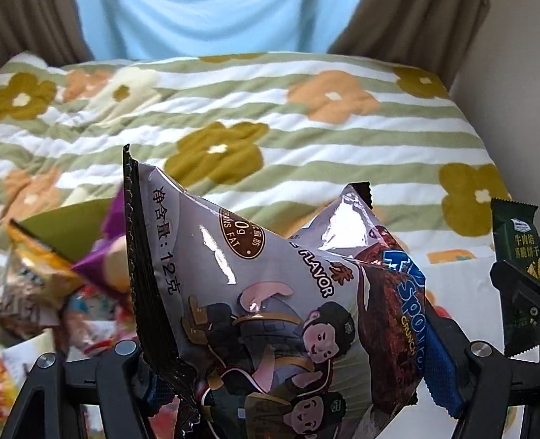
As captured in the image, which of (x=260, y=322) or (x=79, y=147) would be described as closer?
(x=260, y=322)

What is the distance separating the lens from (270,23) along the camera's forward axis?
1.093 m

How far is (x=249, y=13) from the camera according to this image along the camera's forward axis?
1047mm

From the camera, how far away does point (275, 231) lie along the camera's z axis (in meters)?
0.610

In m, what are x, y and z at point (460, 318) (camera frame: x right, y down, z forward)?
(0.247, 0.134, 0.328)

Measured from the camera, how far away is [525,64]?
1.991 ft

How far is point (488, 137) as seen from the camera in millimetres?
854

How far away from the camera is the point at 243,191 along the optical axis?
0.668 metres

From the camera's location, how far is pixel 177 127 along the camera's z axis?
0.798 metres

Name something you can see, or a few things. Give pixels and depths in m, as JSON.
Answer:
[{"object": "puffy grey bag", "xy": [256, 327], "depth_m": 0.071}, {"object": "brown bag", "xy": [391, 302], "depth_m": 0.085}]

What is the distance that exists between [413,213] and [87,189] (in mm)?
798

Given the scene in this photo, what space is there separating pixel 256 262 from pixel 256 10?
1299mm

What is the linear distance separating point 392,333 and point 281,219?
544 mm

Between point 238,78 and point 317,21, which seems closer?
point 238,78

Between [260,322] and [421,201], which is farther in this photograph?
[421,201]

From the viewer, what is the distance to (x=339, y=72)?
0.920m

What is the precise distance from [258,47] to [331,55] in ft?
1.212

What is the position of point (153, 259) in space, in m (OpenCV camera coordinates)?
(-0.030, 0.010, 0.073)
